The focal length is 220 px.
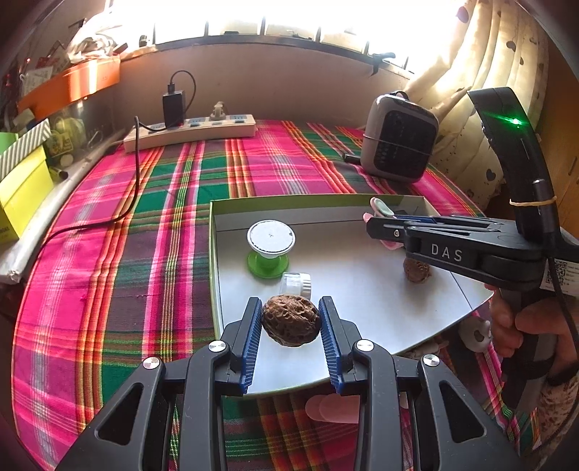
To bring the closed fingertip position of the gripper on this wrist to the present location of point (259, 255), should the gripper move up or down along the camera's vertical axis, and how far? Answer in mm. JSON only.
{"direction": "up", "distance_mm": 28}

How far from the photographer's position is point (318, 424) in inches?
4.07

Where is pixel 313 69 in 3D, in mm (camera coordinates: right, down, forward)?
(59, -439, 426)

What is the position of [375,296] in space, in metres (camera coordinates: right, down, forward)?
(0.071, 0.041, 0.171)

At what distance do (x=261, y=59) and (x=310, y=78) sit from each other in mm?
133

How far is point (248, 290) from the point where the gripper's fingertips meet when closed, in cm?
4.2

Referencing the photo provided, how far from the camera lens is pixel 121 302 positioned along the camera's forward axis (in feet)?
0.444

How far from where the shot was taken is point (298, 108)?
19.54 inches

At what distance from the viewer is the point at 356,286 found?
0.175 meters

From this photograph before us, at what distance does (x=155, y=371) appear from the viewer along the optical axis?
58 millimetres

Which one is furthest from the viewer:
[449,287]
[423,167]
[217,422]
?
[423,167]

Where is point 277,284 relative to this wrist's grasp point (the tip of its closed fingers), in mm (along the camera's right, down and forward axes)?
(-9, -6, 37)

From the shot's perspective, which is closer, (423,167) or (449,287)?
(449,287)

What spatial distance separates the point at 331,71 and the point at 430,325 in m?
0.581

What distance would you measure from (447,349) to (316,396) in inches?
4.89

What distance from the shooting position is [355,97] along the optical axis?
0.487 metres

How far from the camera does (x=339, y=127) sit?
496 millimetres

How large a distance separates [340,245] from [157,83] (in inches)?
22.31

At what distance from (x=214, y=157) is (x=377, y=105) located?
0.248 m

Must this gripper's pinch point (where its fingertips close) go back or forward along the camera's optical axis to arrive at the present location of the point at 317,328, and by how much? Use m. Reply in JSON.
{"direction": "back", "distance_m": 0.027}

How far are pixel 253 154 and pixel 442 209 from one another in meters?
0.313

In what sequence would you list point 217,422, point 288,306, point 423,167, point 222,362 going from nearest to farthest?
1. point 217,422
2. point 222,362
3. point 288,306
4. point 423,167

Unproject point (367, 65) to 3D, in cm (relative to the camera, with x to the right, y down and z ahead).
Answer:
(20.6, -48.0, 41.9)

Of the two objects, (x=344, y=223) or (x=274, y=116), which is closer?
(x=344, y=223)

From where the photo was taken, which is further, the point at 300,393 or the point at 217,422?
the point at 300,393

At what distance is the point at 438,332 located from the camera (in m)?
0.116

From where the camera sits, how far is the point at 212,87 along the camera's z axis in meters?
0.418
